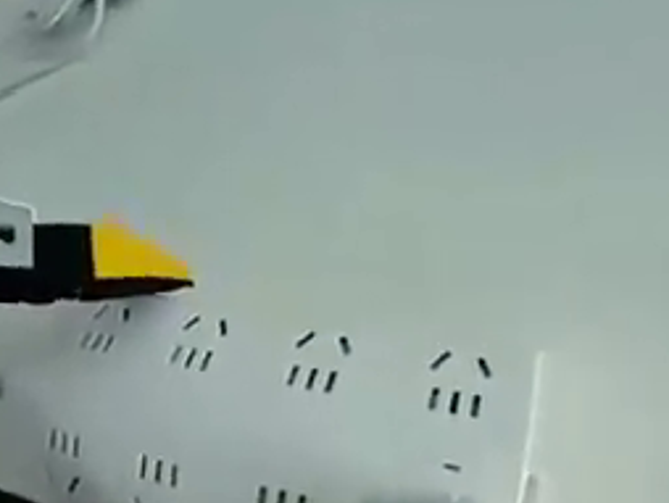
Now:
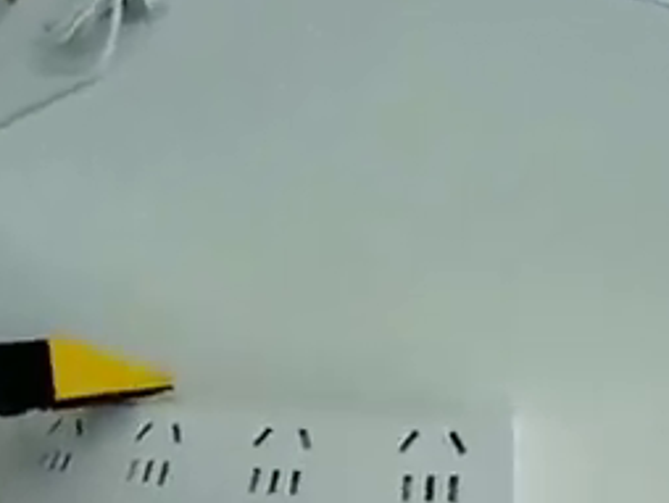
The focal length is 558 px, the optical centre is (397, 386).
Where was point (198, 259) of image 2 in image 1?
[215, 169]
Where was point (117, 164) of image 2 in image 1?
[121, 113]
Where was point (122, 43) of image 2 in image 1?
[105, 25]
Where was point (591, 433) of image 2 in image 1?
[581, 255]
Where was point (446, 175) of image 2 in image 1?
[426, 85]
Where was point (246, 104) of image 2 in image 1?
[239, 52]
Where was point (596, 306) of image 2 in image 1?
[567, 165]
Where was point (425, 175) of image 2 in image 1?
[408, 86]
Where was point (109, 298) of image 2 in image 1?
[129, 214]
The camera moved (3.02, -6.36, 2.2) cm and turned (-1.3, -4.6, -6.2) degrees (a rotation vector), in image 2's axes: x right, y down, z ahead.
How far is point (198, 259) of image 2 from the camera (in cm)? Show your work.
Same point in image 1: (215, 169)
Lens distortion: too large to triangulate
Estimated depth: about 22.9 cm
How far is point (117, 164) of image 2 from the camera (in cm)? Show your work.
Same point in image 1: (121, 113)
Lens distortion: too large to triangulate
Estimated depth: about 26.1 cm
